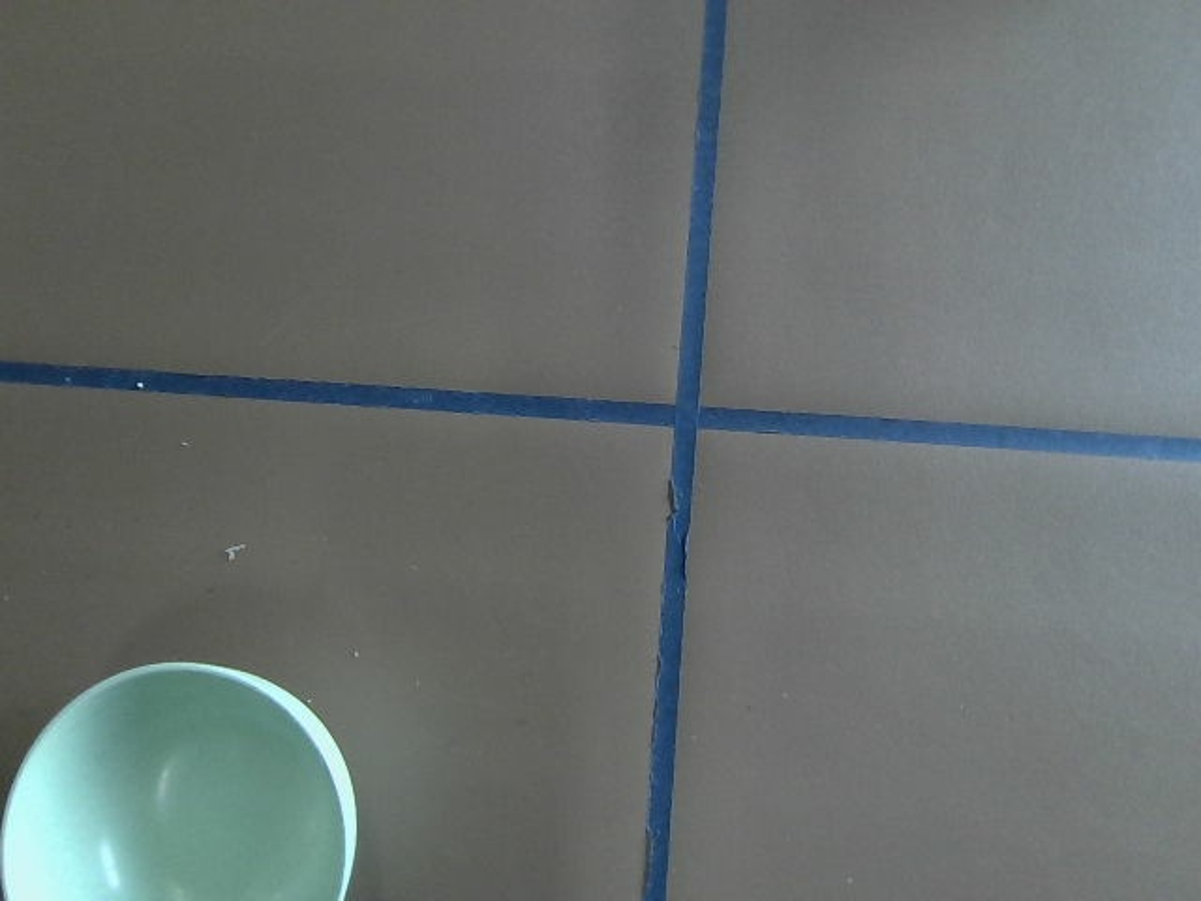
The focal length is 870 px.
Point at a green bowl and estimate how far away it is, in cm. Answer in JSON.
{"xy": [184, 779], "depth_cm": 37.7}
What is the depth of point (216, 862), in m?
0.37
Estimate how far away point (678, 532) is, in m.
0.38
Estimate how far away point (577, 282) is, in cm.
39.7
